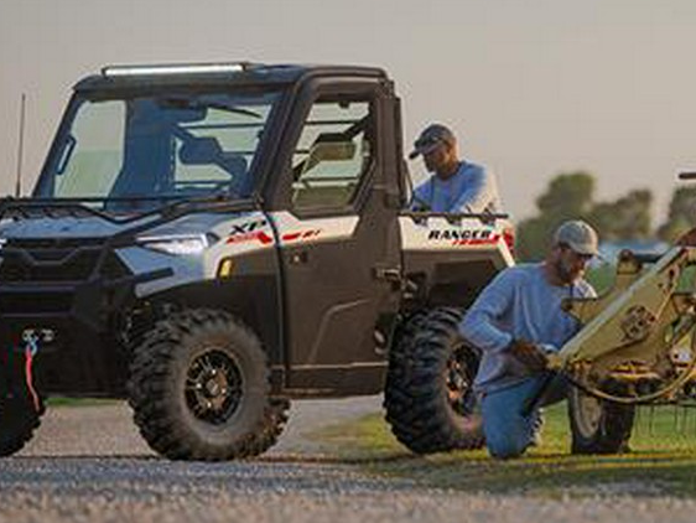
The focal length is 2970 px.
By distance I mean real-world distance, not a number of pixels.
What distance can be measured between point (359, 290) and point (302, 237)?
747 mm

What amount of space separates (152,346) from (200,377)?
1.72ft

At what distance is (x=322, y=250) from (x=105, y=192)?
1844 mm

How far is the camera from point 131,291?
70.9 feet

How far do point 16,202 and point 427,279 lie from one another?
334 centimetres

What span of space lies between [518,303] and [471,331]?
57 centimetres

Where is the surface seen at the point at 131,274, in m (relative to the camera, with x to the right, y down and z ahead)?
(-1.57, 0.09, 21.61)

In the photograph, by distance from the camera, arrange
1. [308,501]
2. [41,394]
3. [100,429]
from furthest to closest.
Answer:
[100,429]
[41,394]
[308,501]

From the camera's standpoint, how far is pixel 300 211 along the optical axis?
22501 millimetres

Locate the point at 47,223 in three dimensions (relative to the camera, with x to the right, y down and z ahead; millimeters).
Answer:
(-2253, -284, 22301)

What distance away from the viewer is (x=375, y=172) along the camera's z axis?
2302cm

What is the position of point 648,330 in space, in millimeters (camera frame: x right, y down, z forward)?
(2086, 477, 20615)

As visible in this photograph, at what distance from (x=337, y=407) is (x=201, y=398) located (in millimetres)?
14930

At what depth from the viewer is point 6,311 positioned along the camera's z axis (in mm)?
22188

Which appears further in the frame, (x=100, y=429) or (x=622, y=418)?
(x=100, y=429)

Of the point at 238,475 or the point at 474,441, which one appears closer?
the point at 238,475

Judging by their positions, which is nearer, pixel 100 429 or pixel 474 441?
pixel 474 441

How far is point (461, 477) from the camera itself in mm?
19062

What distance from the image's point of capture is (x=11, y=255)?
2223 centimetres

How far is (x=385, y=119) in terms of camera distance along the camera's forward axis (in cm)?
2319

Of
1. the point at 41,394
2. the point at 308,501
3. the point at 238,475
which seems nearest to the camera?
the point at 308,501

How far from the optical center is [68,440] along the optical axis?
2761cm

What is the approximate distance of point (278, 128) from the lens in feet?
73.7
